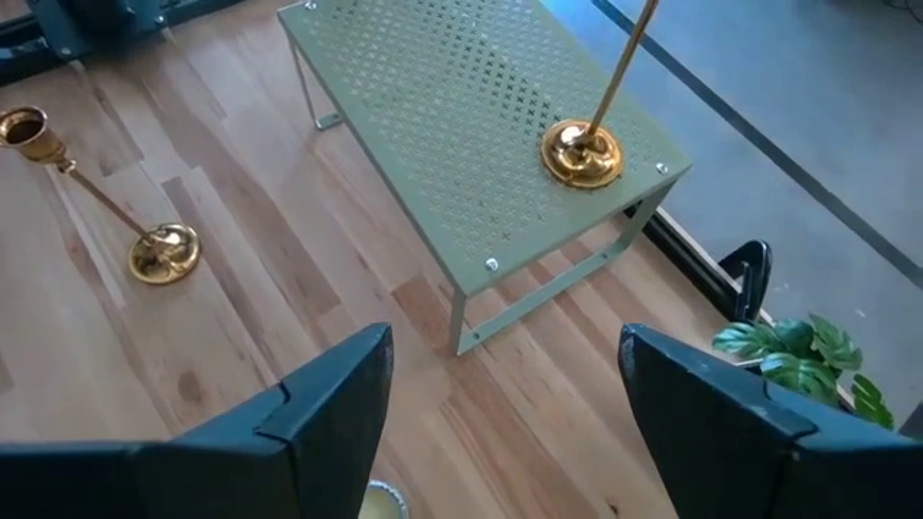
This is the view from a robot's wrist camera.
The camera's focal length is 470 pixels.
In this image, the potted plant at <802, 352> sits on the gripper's right.
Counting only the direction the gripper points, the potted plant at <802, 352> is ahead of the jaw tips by 22.1cm.
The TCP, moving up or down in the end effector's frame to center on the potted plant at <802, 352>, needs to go 14.1cm down.
